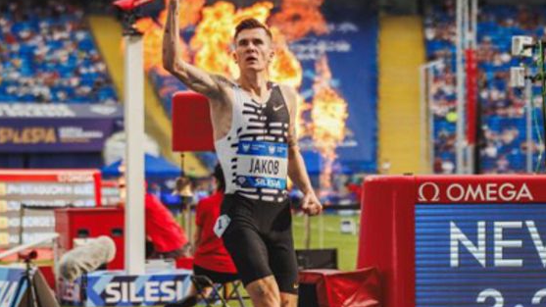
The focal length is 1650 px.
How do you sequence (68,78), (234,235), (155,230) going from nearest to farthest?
1. (234,235)
2. (155,230)
3. (68,78)

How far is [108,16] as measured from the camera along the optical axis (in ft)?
200

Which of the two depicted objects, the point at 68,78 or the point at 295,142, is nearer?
the point at 295,142

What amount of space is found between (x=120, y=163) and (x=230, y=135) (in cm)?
3630

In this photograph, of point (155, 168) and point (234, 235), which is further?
point (155, 168)

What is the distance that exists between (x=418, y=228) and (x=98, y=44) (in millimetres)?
47039

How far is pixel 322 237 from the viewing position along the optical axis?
36650 millimetres

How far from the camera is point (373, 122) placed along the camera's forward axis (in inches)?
2211

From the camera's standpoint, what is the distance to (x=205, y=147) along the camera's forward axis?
18585mm

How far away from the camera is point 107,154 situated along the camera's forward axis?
174 feet

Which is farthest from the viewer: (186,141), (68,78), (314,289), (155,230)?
(68,78)

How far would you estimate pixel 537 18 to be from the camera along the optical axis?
59.4m

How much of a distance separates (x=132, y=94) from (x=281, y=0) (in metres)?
39.4

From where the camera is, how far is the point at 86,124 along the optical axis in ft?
176

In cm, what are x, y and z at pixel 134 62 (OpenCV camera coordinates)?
(-173, -114, 2091)

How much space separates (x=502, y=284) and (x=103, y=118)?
41.9 m

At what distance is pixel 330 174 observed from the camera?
53455 mm

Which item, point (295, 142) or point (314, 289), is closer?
point (295, 142)

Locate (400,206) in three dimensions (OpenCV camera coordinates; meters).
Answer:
(0.99, 0.41, 12.78)

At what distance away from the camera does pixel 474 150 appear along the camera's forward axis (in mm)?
33589

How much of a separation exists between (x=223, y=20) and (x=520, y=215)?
36.7 meters

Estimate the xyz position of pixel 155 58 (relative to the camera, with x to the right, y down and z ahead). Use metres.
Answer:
(-4.06, -3.29, 57.70)

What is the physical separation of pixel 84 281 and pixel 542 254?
27.2ft
